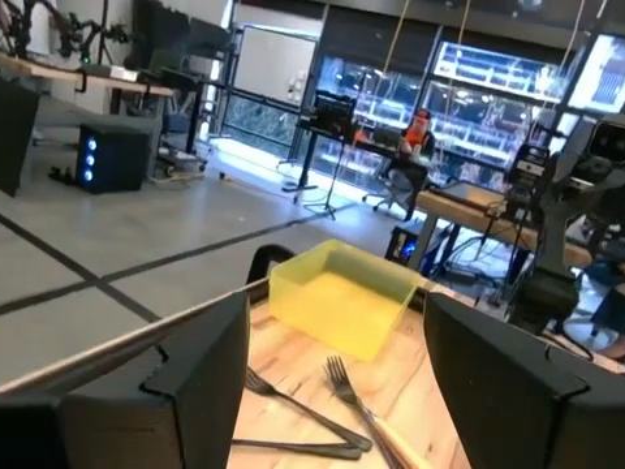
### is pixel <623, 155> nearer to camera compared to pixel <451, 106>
Yes

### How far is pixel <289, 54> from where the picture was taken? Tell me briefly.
5.17m or so.

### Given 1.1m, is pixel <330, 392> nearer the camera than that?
Yes

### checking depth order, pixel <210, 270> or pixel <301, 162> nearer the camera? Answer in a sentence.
Pixel <210, 270> is in front.

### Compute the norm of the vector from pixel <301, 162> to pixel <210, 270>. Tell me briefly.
Around 2.96m.

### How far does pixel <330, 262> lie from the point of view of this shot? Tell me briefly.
Close to 0.82m.

